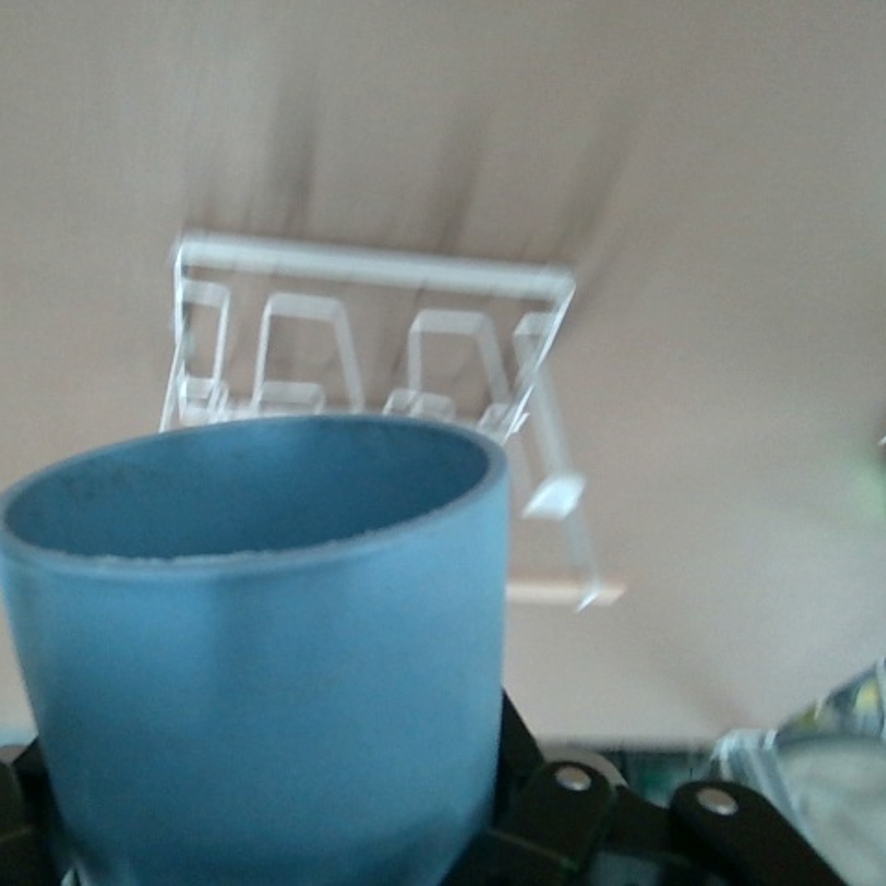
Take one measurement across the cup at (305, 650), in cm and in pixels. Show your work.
Real size ≈ 6.9 cm
Opposite edges: (17, 650), (501, 650)
Size in pixels = 501 - 17 = 484 px
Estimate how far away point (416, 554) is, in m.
0.087
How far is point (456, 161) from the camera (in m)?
0.366
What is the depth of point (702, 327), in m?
0.450
